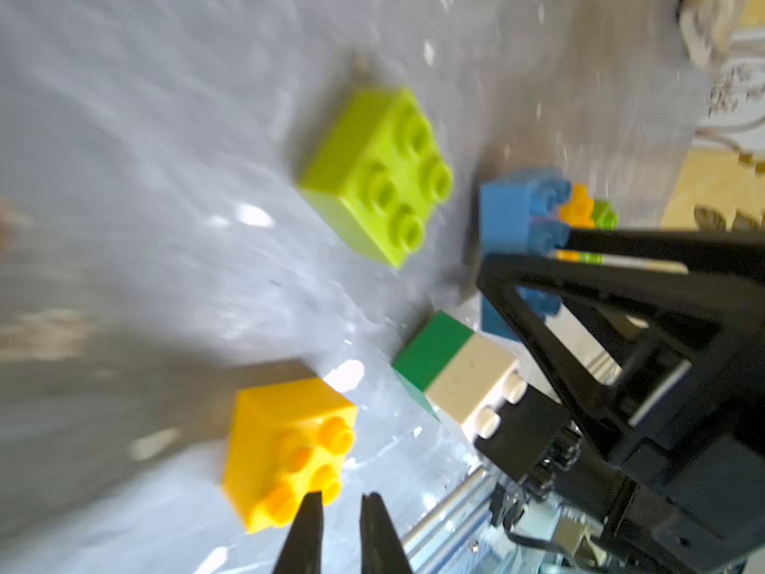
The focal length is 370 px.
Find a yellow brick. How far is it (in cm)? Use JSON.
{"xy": [292, 421], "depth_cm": 9.9}
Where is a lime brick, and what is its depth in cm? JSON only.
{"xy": [376, 180], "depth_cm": 8.8}
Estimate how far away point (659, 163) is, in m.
0.363
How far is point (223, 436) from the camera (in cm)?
10.8
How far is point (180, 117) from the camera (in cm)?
7.5
